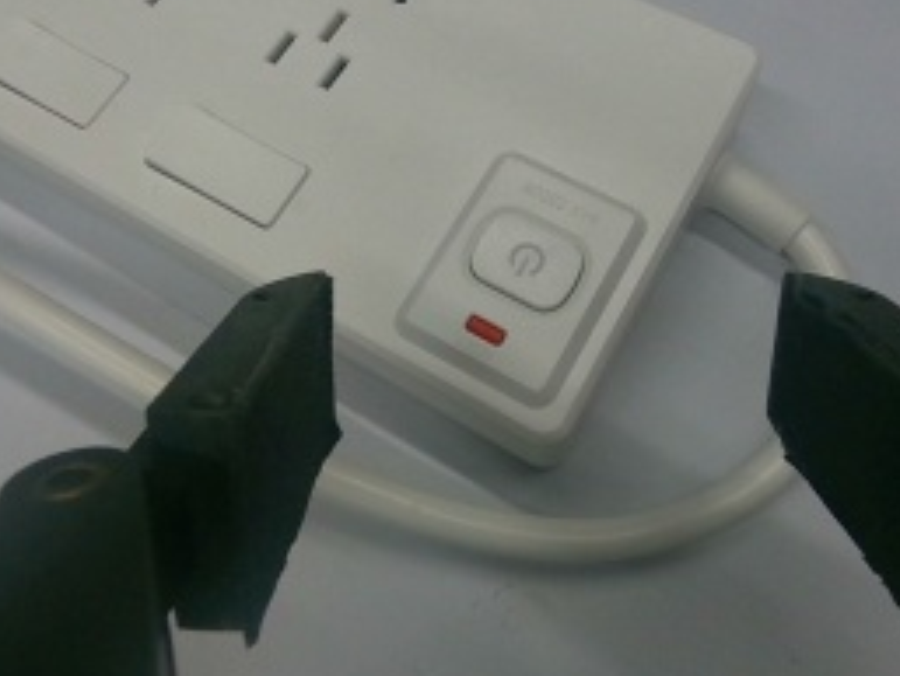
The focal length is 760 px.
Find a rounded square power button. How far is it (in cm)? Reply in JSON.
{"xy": [527, 253], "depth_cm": 12.8}
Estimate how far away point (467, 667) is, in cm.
12.9
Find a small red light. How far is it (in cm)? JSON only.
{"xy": [478, 323], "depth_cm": 12.4}
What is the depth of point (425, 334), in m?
0.124
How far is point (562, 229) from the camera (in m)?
0.129
